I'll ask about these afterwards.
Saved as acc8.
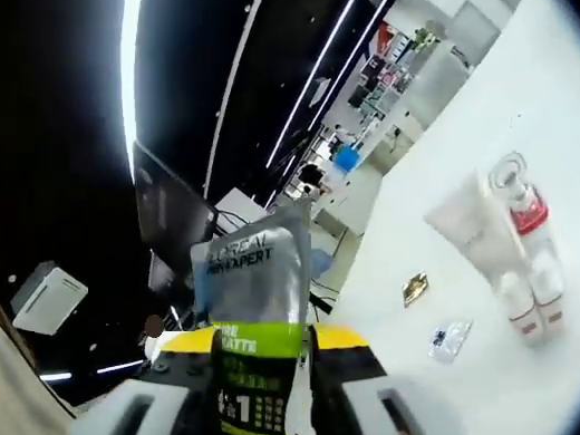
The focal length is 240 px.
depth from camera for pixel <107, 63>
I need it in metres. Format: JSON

{"estimate_m": 1.10}

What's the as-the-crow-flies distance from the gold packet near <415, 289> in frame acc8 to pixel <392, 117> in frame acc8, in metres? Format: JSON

{"estimate_m": 2.44}

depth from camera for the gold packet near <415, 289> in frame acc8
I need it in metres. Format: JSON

{"estimate_m": 0.39}

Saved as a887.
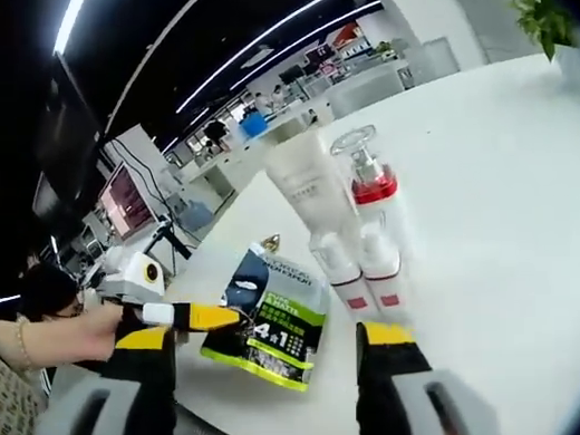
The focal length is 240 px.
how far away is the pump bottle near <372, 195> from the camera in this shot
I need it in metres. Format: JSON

{"estimate_m": 0.17}

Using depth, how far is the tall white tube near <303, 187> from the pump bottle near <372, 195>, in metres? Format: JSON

{"estimate_m": 0.06}

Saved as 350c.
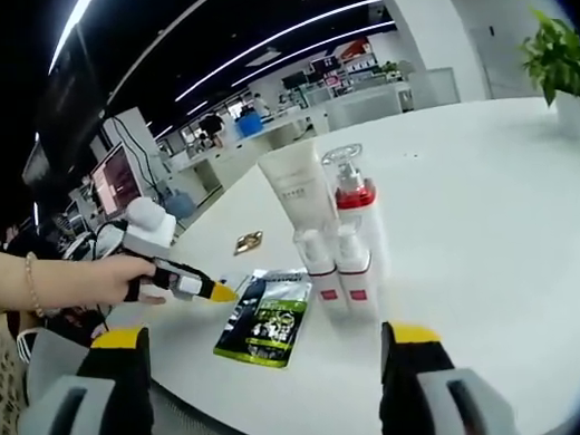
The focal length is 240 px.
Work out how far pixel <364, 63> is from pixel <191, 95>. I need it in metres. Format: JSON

{"estimate_m": 4.09}

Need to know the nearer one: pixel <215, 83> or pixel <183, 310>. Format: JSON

{"estimate": "pixel <183, 310>"}

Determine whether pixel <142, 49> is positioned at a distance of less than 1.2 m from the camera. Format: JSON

{"estimate": false}

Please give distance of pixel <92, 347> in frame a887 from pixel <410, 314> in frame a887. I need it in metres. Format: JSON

{"estimate_m": 0.35}

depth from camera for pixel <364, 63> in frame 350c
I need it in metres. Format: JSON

{"estimate_m": 4.35}

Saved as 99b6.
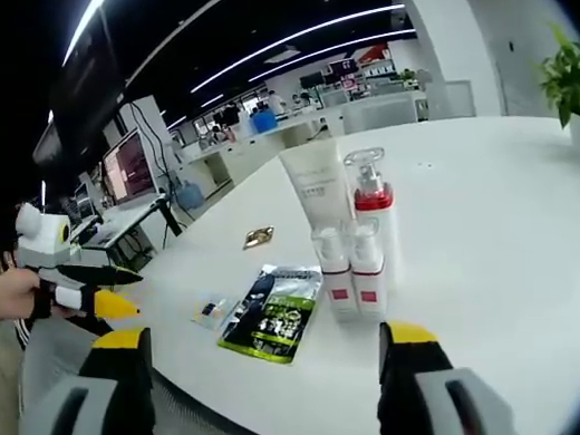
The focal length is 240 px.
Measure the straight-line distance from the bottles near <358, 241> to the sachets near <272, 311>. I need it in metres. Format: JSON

{"estimate_m": 0.17}

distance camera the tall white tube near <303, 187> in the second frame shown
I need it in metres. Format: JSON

{"estimate_m": 0.19}

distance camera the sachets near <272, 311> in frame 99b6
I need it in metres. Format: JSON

{"estimate_m": 0.29}

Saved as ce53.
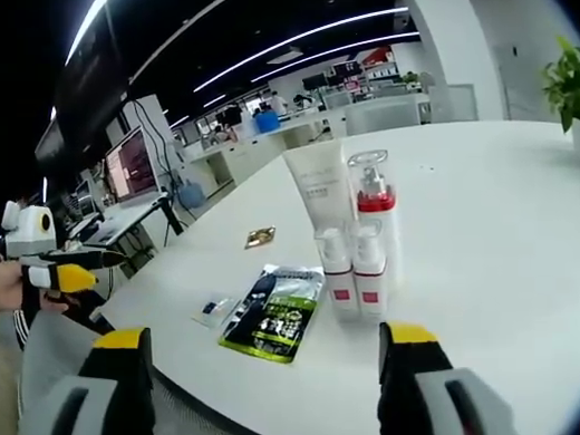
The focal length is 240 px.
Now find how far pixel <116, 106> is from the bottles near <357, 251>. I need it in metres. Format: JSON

{"estimate_m": 0.64}

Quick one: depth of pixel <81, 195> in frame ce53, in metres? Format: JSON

{"estimate_m": 1.12}

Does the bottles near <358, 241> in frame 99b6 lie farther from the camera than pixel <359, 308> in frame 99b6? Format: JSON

{"estimate": false}

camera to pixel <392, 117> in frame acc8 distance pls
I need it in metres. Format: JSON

{"estimate_m": 2.27}

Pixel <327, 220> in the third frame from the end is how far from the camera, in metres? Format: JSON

{"estimate_m": 0.23}

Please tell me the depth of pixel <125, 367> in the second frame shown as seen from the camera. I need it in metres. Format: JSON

{"estimate_m": 0.06}

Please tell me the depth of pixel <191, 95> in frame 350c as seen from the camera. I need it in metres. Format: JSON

{"estimate_m": 4.62}

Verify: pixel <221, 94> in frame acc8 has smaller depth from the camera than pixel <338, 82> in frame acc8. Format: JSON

{"estimate": true}

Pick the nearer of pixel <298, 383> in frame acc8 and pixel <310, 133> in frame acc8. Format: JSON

{"estimate": "pixel <298, 383> in frame acc8"}

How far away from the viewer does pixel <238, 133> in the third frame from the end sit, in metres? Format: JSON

{"estimate_m": 2.84}

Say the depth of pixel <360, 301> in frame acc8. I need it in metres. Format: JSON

{"estimate_m": 0.56}

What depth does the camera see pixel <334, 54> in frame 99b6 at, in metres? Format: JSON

{"estimate_m": 4.50}

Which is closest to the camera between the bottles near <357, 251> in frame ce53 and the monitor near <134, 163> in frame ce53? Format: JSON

{"estimate": "bottles"}

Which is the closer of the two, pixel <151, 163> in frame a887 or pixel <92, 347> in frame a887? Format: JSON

{"estimate": "pixel <92, 347> in frame a887"}

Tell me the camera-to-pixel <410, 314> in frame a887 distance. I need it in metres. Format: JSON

{"estimate_m": 0.19}

